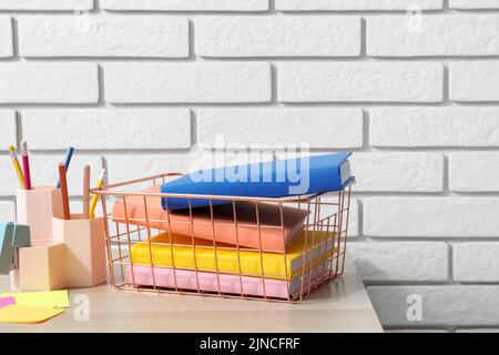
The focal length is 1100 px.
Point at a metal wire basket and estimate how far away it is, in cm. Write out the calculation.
Position in the image: (216, 253)
Edge pixels: (105, 235), (345, 249)
Apparent span = √((345 - 105)² + (249 - 235)²) = 240 px
Physical span ≈ 30.3 cm
Depth = focal length · physical span / apparent span = 1100 · 30.3 / 240 = 138.9 cm
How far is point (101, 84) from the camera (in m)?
1.68
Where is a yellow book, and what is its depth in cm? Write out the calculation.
Position in the image: (231, 260)
Edge pixels: (131, 253), (331, 255)
Apparent span = √((331 - 131)² + (255 - 253)²) = 200 px
Physical span ≈ 24.9 cm
Depth = focal length · physical span / apparent span = 1100 · 24.9 / 200 = 136.9 cm
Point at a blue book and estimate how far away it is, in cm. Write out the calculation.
Position in the image: (263, 181)
Edge pixels: (163, 192), (349, 170)
Apparent span = √((349 - 163)² + (192 - 170)²) = 187 px
Physical span ≈ 22.7 cm
Depth = focal length · physical span / apparent span = 1100 · 22.7 / 187 = 133.5 cm
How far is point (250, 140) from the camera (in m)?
1.68
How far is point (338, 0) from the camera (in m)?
1.66
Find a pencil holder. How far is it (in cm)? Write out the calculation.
Position in the image: (82, 250)
Edge pixels: (74, 214), (90, 285)
Apparent span = √((90 - 74)² + (285 - 214)²) = 73 px
Physical span ≈ 9.4 cm
Depth = focal length · physical span / apparent span = 1100 · 9.4 / 73 = 141.6 cm
